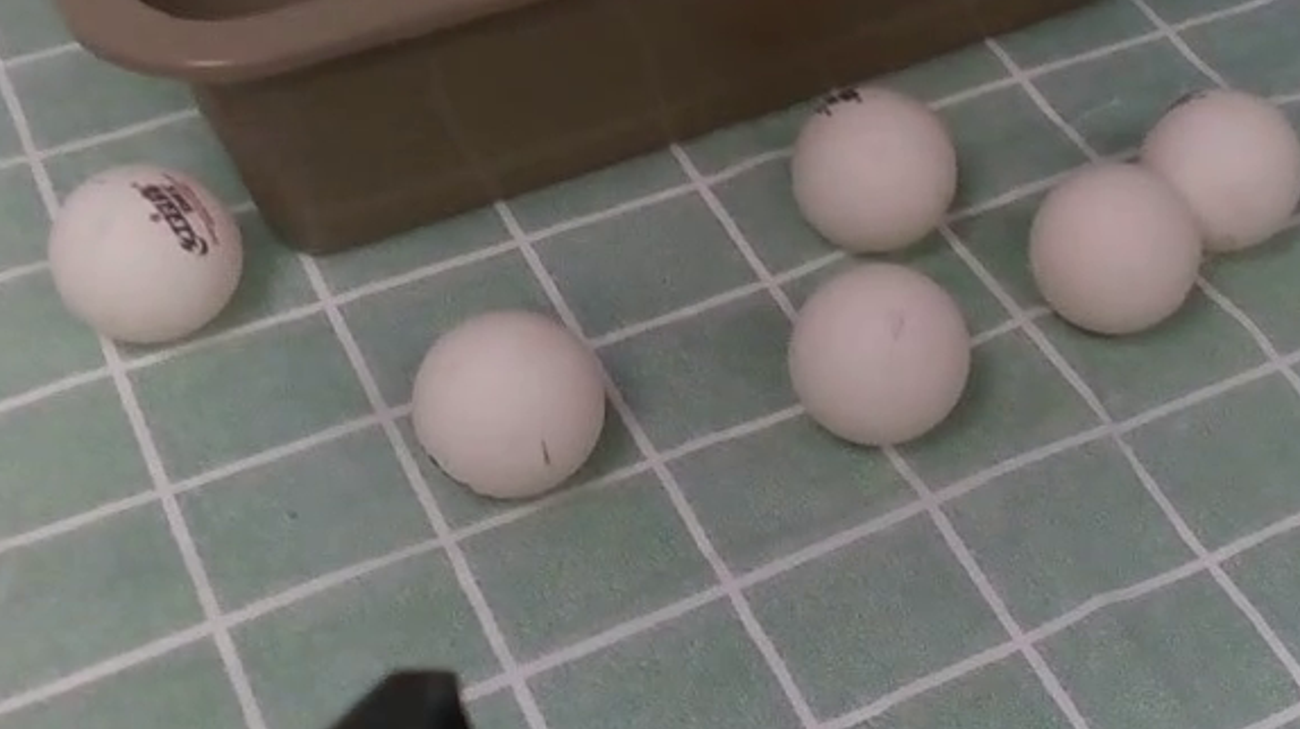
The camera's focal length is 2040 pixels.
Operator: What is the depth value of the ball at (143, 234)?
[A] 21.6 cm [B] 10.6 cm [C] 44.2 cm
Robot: [C]
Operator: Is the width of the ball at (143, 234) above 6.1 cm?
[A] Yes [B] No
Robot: [B]
